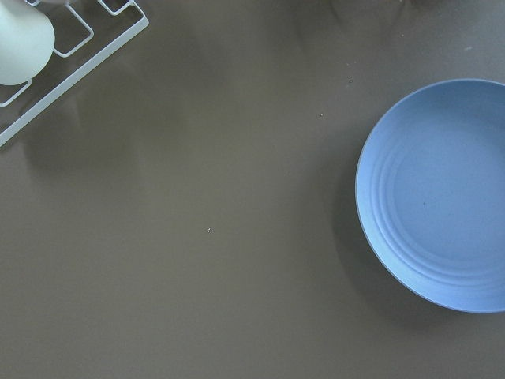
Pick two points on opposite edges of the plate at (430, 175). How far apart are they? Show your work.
Actual span ≈ 20.8 cm
Edges: (430, 85), (430, 300)
Span in pixels = 300 − 85 = 215 px
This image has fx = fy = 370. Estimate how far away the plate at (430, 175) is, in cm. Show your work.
Distance = focal length × actual span / span in pixels = 370 × 20.8 / 215 = 35.8 cm
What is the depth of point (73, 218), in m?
0.39
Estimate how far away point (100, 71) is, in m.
0.41
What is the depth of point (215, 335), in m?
0.37
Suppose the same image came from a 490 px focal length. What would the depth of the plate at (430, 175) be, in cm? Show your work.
Distance = focal length × actual span / span in pixels = 490 × 20.8 / 215 = 47.4 cm
